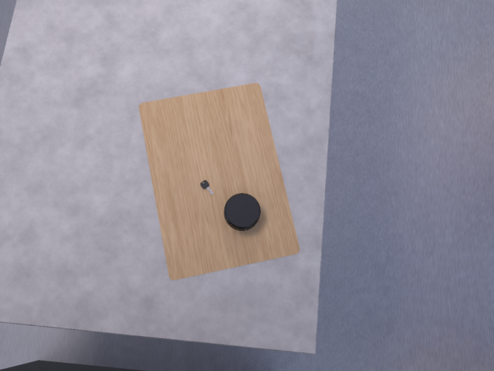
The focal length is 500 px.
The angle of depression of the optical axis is 75°.
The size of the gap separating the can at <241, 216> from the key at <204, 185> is 4cm.
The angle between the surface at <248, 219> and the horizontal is 0°.
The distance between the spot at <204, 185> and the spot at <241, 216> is 12cm.
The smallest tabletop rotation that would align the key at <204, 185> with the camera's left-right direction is 51°.
